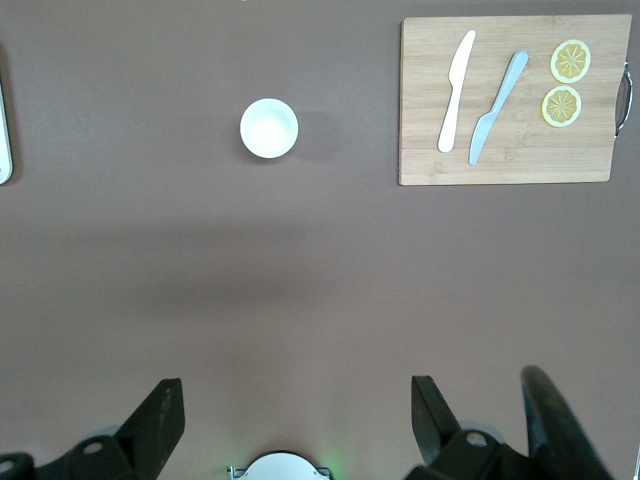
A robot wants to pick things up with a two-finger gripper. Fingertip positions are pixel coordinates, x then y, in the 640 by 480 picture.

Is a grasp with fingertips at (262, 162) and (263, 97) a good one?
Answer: Yes

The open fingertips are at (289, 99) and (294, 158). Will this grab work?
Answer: Yes

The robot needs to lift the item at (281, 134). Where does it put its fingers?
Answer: [[255, 157], [291, 105]]

